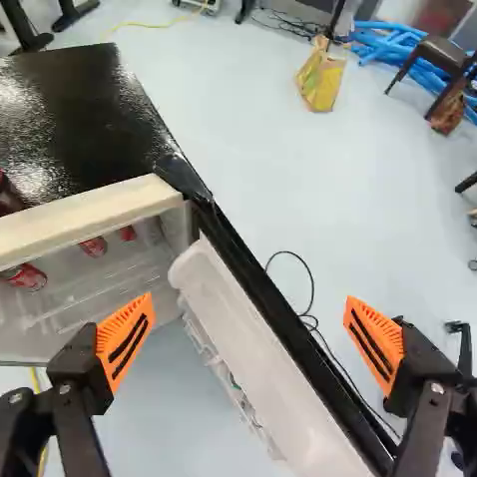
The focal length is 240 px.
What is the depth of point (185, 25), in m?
2.098
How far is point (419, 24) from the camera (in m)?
2.469
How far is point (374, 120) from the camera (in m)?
2.007
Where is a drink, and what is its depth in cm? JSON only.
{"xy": [25, 276], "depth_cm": 55.2}
